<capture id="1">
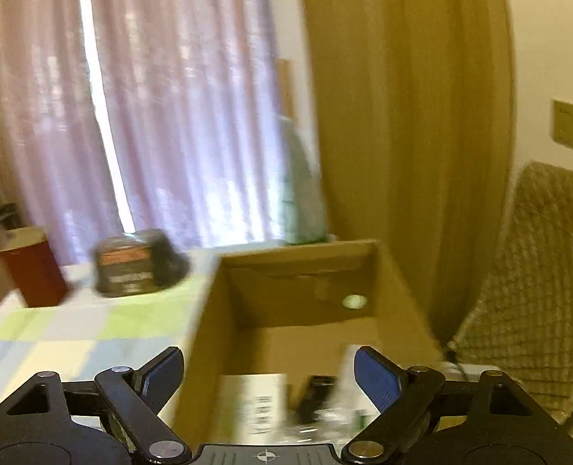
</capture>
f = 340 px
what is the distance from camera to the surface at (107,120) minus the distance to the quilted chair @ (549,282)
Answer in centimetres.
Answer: 82.0cm
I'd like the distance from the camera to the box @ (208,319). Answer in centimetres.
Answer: 34.9cm
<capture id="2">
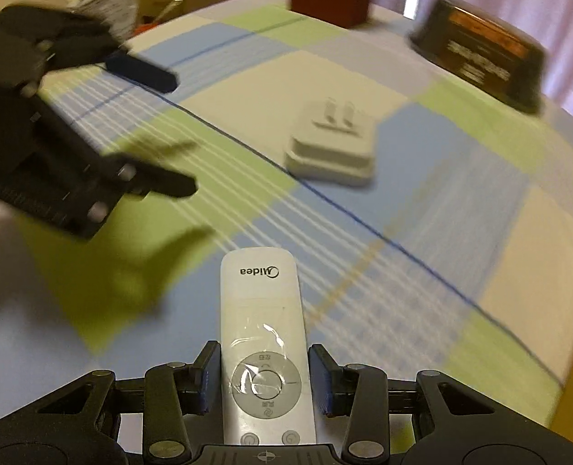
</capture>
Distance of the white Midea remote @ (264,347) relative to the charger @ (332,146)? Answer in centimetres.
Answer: 13.3cm
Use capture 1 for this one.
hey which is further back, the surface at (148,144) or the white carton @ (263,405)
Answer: The surface at (148,144)
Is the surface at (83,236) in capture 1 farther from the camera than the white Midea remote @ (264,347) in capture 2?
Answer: Yes
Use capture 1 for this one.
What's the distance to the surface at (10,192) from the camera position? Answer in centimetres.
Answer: 141.8cm
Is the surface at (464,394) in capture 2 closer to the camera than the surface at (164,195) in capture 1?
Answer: Yes
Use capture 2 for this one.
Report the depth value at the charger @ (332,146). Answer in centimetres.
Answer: 21.1cm
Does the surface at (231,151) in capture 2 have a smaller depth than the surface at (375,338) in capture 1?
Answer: Yes
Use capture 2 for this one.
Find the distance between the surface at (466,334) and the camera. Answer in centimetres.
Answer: 17.1cm
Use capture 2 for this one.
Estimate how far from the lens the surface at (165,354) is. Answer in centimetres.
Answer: 15.2cm
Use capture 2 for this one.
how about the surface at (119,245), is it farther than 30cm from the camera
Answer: No
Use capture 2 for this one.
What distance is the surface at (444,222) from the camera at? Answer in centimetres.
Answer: 21.7cm
